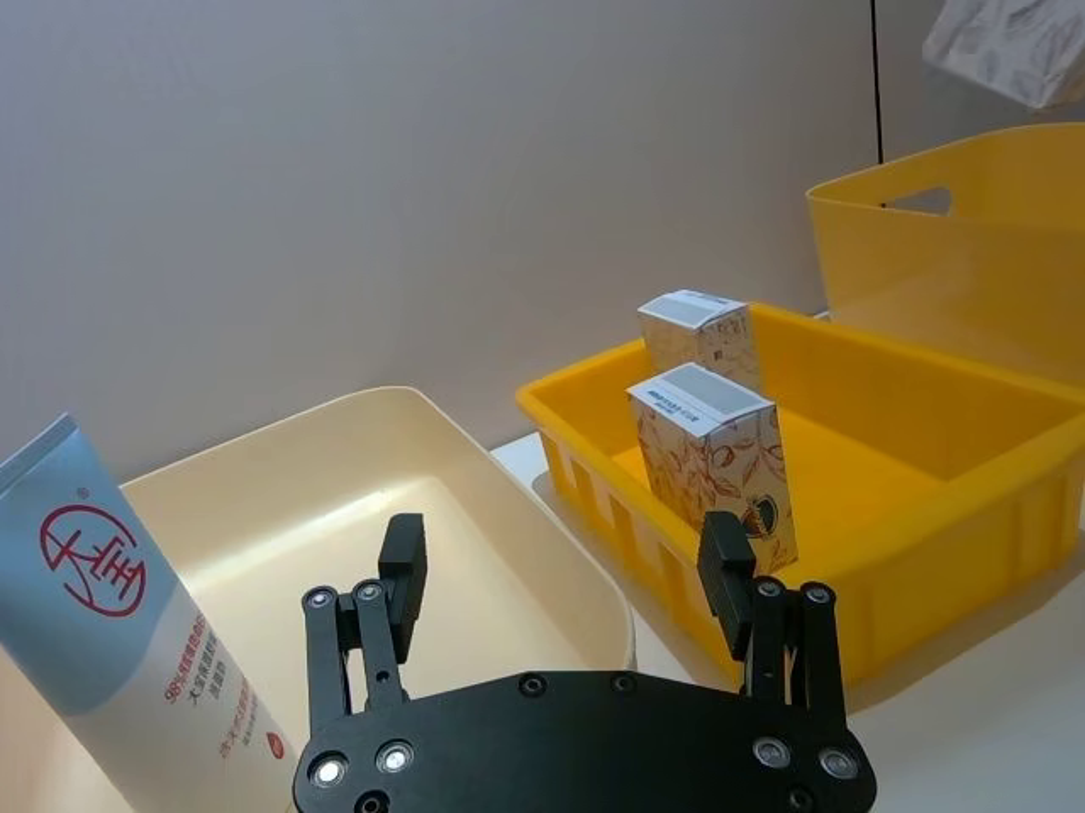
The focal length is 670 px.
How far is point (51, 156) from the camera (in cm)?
36.1
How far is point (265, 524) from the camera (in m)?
0.455
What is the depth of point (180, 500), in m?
0.430
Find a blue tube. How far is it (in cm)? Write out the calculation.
Location: (119, 619)
Edge pixels: (45, 700), (191, 602)
Size in pixels = √((191 − 45)² + (700 − 602)²) = 176 px
Physical size ≈ 5.2 cm
Depth = focal length × physical size ÷ size in pixels = 670 × 5.2 ÷ 176 = 19.8 cm
